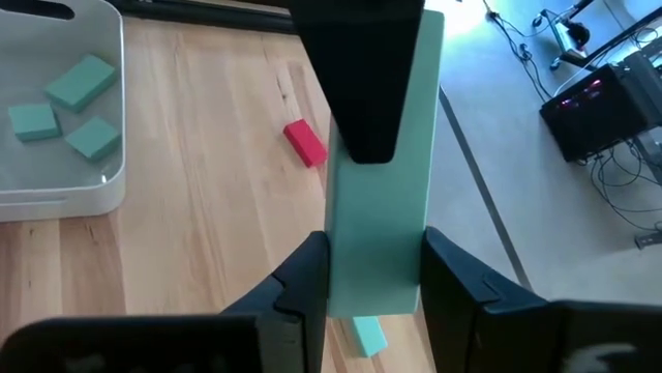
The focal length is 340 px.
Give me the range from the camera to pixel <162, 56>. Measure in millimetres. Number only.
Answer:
411
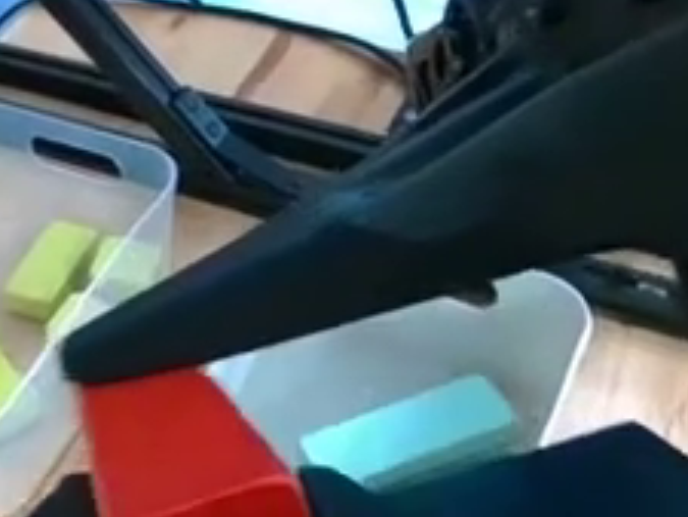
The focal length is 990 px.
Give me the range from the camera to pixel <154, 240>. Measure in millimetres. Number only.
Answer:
488
